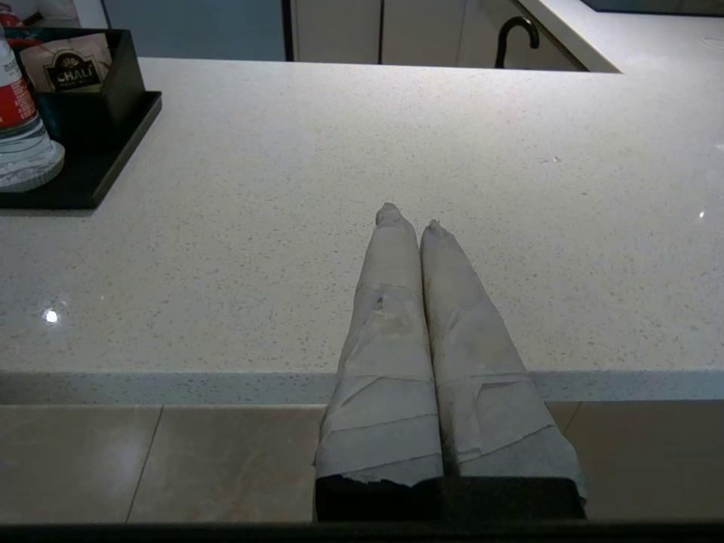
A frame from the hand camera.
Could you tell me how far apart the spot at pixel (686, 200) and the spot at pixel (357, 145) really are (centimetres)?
Around 36.4 centimetres.

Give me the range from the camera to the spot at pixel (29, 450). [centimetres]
Around 119.6 centimetres.

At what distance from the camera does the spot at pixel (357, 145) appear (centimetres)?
Around 56.8 centimetres.

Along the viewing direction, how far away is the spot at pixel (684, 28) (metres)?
Around 0.991 metres.

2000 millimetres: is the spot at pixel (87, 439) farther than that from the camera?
Nope.

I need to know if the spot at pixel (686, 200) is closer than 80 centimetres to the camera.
Yep.

